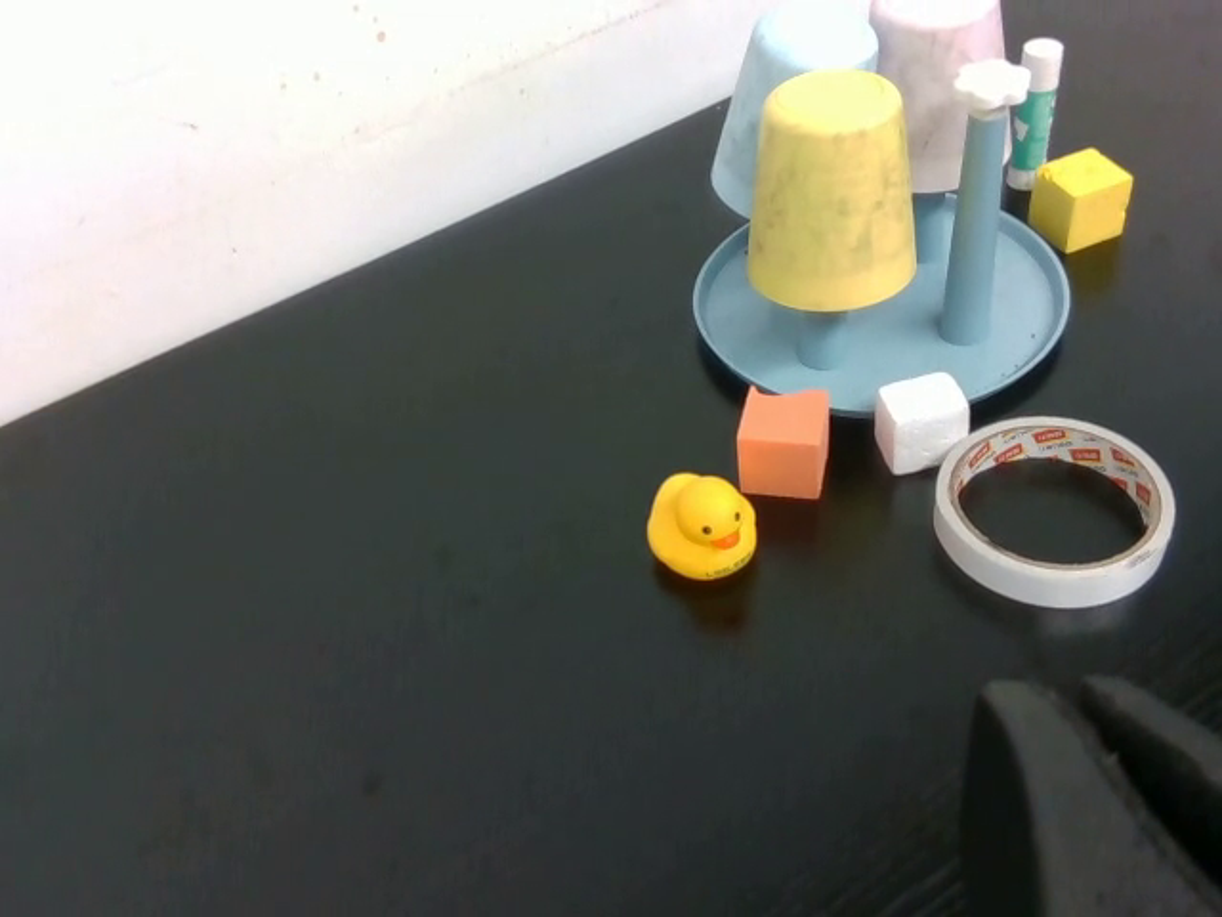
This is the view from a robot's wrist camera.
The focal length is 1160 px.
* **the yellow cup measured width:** 6.8cm
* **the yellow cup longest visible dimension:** 10.4cm
